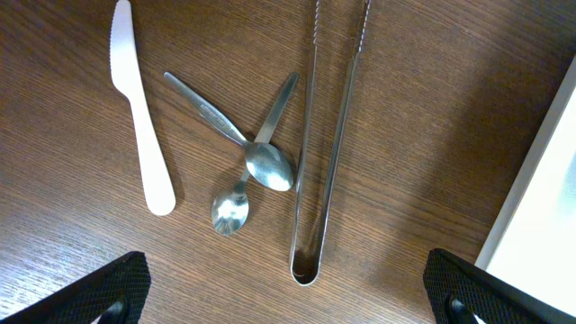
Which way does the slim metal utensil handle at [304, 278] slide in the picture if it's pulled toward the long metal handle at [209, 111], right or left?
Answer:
left
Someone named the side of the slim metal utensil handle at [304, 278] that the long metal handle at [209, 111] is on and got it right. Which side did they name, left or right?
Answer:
left
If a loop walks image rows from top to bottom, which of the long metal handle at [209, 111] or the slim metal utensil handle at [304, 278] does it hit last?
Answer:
the slim metal utensil handle
